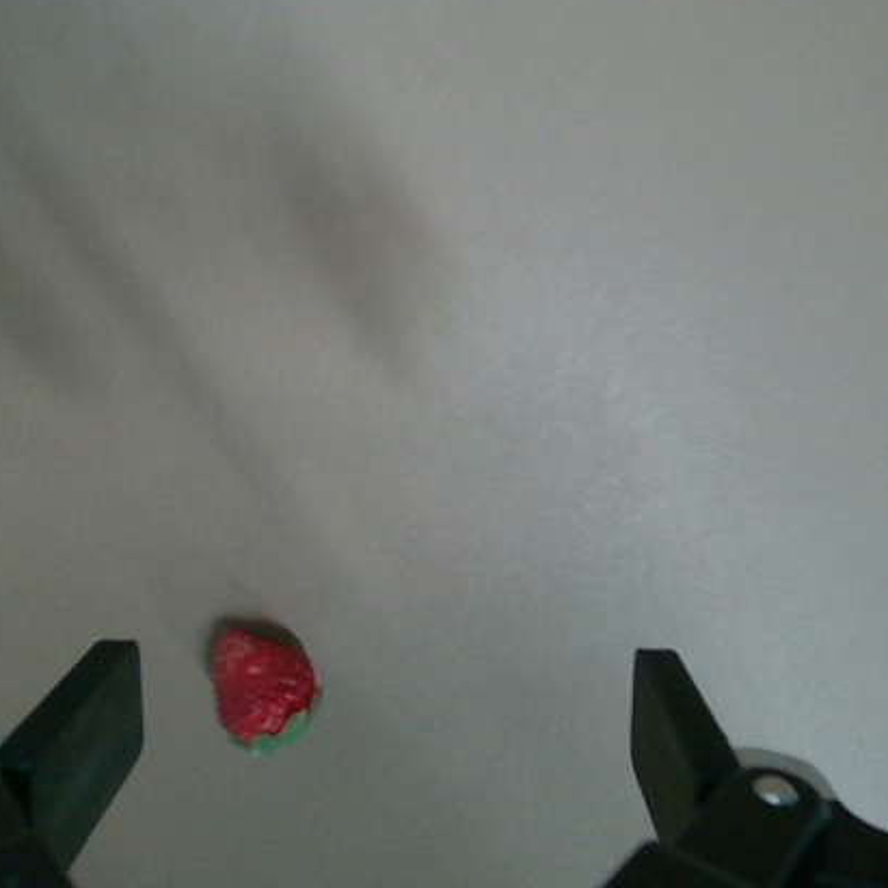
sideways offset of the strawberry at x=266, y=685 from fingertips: Left by 4.1 centimetres
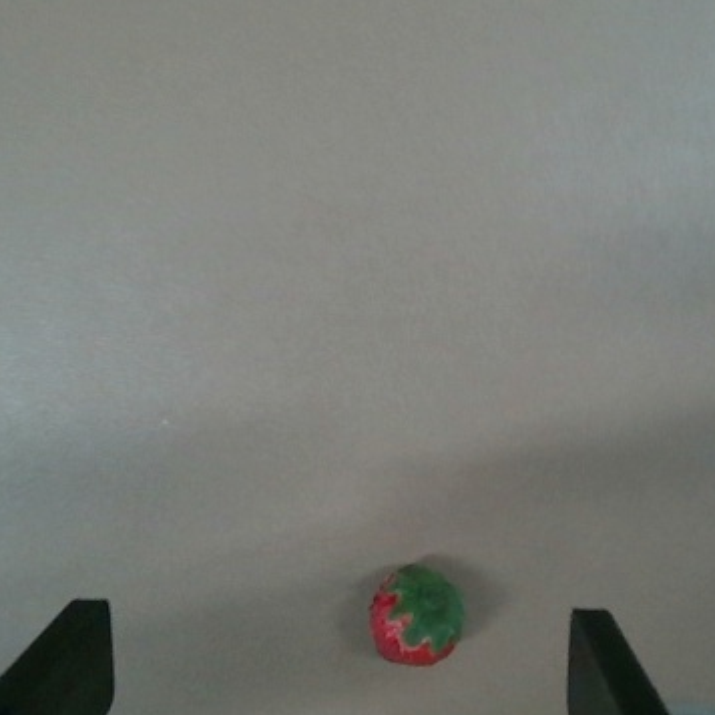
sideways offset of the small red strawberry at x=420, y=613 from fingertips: Right by 2.0 centimetres
